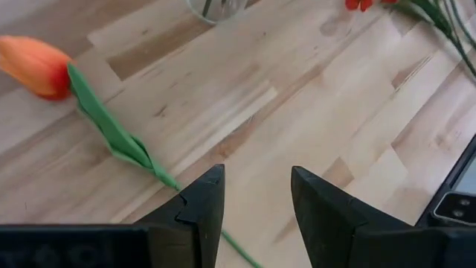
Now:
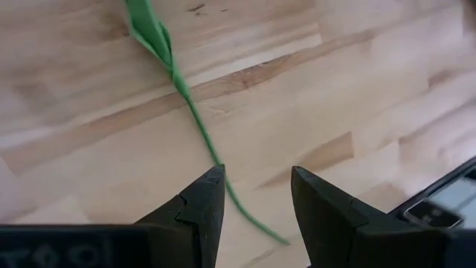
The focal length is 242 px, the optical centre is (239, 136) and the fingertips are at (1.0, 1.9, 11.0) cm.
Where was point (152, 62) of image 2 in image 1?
[135, 169]
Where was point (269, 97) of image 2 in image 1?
[250, 156]
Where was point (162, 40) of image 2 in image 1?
[137, 149]
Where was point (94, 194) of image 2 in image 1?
out of view
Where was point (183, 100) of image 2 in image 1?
[173, 190]
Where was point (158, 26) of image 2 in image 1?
[131, 139]
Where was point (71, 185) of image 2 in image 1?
out of view
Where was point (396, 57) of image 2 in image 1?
[351, 77]
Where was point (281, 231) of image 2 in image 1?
out of view
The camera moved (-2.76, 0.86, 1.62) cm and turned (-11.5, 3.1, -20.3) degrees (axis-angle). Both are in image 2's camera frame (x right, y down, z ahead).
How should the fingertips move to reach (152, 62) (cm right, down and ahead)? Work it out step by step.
In image 1: (135, 169)
Lens distortion: small
Without the rotation = (135, 169) rotated by (11.5, -3.1, 20.3) degrees = (122, 80)
Parallax in x = 122 − 152 = -30 px
Pixels from centre = 122 − 239 = -117 px
Depth = (focal length × move right − pixels from centre × move ahead) ÷ parallax = (242 × (-2.76) − (-117) × 1.62) ÷ (-30) = (-667.92 − (-189.54)) ÷ (-30) = -478.38 ÷ (-30) = 15.9 cm
Right of the camera = (x − centre x) × depth ÷ focal length = (152 − 239) × 15.9 ÷ 242 = -5.7 cm
Down from the camera = (y − centre y) × depth ÷ focal length = (62 − 136) × 15.9 ÷ 242 = -4.9 cm
From the fingertips = (right, down, depth) − fingertips = (-5.7, -4.9, 15.9) − (1.0, 1.9, 11.0) = (-6.7, -6.8, 4.9) cm
Between the fingers? no
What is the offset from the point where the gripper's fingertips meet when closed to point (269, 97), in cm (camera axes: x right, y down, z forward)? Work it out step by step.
In image 1: (250, 156)
Lens distortion: small
Without the rotation = (250, 156) rotated by (11.5, -3.1, 20.3) degrees = (238, 109)
Parallax in x = 238 − 269 = -31 px
Pixels from centre = 238 − 239 = -1 px
Depth = (focal length × move right − pixels from centre × move ahead) ÷ parallax = (242 × (-2.76) − (-1) × 1.62) ÷ (-31) = (-667.92 − (-1.62)) ÷ (-31) = -666.3 ÷ (-31) = 21.5 cm
Right of the camera = (x − centre x) × depth ÷ focal length = (269 − 239) × 21.5 ÷ 242 = 2.7 cm
Down from the camera = (y − centre y) × depth ÷ focal length = (97 − 136) × 21.5 ÷ 242 = -3.5 cm
From the fingertips = (right, down, depth) − fingertips = (2.7, -3.5, 21.5) − (1.0, 1.9, 11.0) = (1.7, -5.4, 10.5) cm
Between the fingers? no
